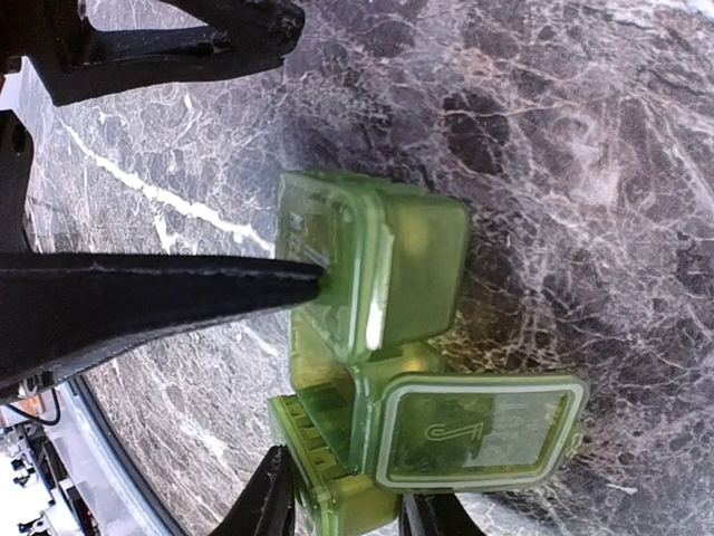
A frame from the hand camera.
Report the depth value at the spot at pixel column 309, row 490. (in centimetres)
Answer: ~7.4 centimetres
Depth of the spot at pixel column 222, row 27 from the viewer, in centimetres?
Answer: ~6.9 centimetres
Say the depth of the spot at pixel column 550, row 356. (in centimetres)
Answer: ~7.5 centimetres
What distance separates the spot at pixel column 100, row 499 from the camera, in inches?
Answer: ~15.1 inches
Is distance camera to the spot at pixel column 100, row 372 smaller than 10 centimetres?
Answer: Nope
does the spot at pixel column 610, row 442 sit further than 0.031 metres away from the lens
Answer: Yep
